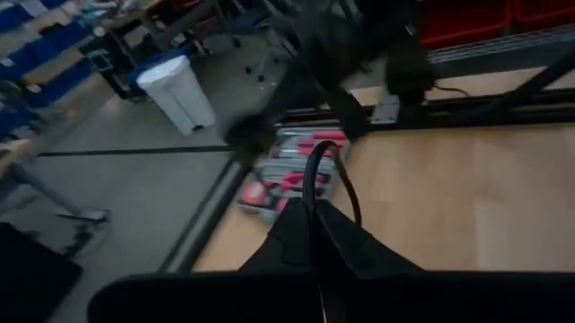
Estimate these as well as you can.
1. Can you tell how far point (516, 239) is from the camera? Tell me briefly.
39 centimeters.
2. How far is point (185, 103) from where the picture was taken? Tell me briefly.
Approximately 258 centimeters.
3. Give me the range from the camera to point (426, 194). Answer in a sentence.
It's roughly 49 centimeters from the lens.
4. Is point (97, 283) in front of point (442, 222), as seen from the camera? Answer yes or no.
No.
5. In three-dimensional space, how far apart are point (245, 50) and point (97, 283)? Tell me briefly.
Best guess: 322 centimeters.
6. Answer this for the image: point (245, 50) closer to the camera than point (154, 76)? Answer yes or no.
No.
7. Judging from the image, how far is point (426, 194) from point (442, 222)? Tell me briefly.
6 centimeters
